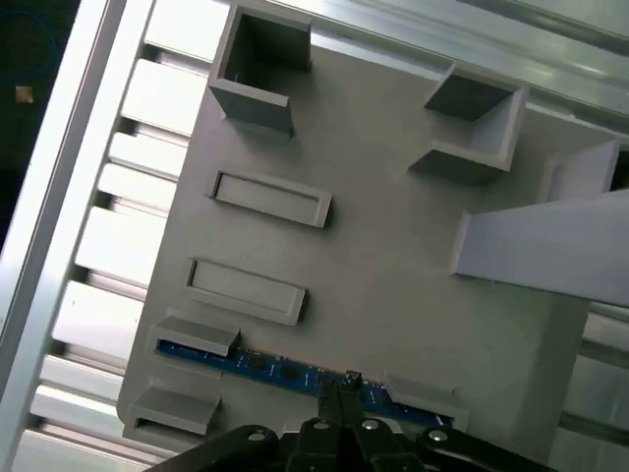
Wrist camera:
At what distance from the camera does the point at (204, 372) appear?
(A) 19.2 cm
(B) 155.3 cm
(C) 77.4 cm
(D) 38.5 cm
A
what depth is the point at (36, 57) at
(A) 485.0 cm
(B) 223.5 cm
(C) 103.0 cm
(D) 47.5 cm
C
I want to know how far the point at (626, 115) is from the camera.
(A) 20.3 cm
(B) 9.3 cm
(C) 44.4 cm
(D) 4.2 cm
A
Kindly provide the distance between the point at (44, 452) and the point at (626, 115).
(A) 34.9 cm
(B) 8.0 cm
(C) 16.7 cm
A
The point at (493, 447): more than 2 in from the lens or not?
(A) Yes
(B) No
A
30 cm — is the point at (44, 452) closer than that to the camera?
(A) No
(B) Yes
B
